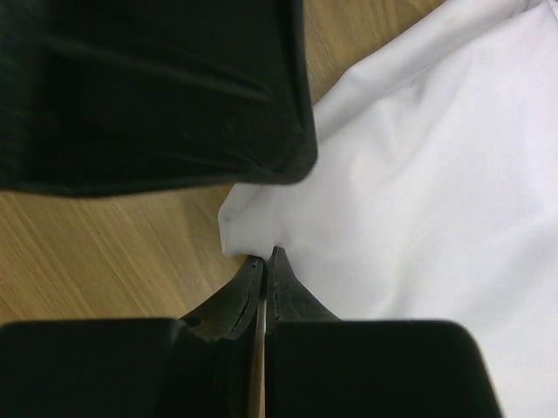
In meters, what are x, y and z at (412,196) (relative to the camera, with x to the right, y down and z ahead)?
(0.066, -0.008, 0.173)

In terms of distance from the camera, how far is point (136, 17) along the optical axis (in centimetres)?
5.5

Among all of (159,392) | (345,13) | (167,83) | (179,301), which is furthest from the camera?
(179,301)

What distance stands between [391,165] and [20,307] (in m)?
0.22

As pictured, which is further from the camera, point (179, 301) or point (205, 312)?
point (179, 301)

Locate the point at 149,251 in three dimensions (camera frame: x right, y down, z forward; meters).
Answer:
(-0.072, 0.022, 0.188)

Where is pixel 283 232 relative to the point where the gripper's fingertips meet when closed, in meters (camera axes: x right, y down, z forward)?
(0.007, -0.008, 0.028)

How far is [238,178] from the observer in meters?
0.09

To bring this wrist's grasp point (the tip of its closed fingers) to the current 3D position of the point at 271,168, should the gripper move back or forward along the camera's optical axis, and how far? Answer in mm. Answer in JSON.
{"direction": "back", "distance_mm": 56}

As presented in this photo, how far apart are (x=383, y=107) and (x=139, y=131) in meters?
0.13

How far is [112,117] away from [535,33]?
19.7cm

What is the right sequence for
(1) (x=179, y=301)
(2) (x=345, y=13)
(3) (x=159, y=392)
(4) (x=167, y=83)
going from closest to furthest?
(3) (x=159, y=392) < (4) (x=167, y=83) < (2) (x=345, y=13) < (1) (x=179, y=301)

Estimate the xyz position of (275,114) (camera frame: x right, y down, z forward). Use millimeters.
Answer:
(-1, -23, 82)

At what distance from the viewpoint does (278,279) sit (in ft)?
0.35

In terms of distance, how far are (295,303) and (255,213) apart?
3.64 inches

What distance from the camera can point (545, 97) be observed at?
16.9cm

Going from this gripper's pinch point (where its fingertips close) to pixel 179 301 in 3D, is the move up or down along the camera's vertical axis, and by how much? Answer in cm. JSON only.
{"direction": "down", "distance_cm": 3.2}

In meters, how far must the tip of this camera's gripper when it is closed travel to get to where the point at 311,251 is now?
0.04

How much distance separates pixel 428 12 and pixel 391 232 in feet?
0.37

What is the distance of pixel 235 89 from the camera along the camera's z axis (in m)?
0.07

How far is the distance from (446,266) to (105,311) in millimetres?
188

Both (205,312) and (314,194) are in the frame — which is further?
(314,194)

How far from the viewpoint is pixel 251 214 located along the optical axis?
0.17 metres

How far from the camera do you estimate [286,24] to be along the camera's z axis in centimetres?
6.7

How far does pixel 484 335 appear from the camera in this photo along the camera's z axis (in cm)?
18.4

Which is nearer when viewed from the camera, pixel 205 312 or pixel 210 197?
pixel 205 312

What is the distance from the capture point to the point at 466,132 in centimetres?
17.0
